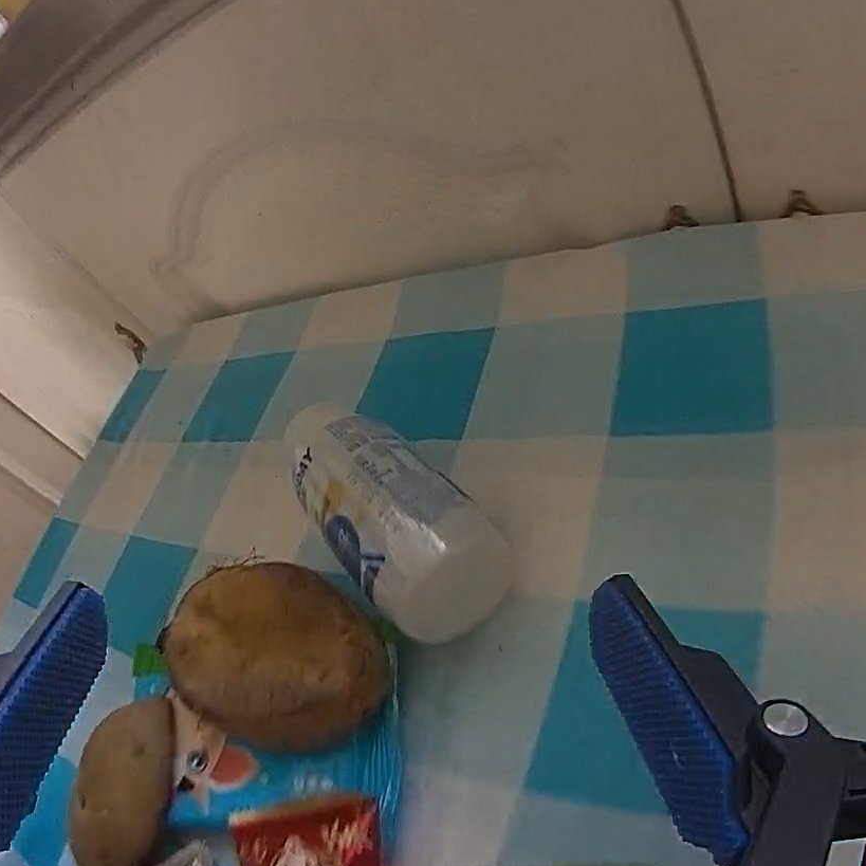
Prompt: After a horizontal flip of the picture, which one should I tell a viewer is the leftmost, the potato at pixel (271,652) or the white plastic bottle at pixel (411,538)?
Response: The white plastic bottle

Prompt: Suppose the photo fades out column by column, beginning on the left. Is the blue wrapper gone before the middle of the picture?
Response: Yes

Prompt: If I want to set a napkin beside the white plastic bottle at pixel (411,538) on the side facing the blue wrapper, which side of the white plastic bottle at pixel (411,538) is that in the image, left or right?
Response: Left

